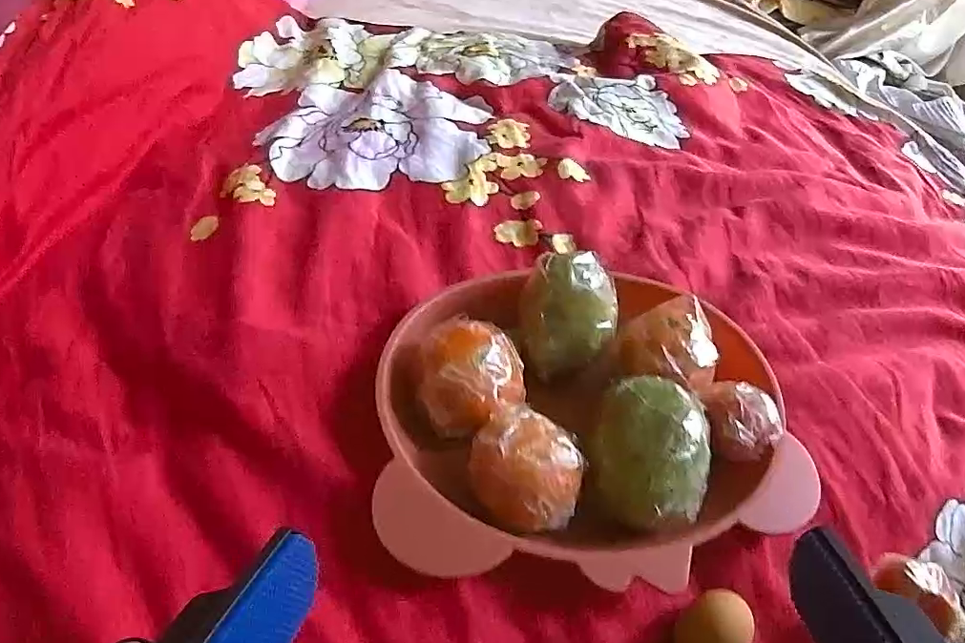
Query: From the red bedspread seen at <102, 383>, how far is the fruit bowl seen at <426, 508>?
a) 71 millimetres b) 327 millimetres c) 704 millimetres d) 152 millimetres
Result: d)
Query: Tell me the width of the green fruit seen at <648, 448> in the real world.
a) 87 millimetres b) 40 millimetres
Result: b)
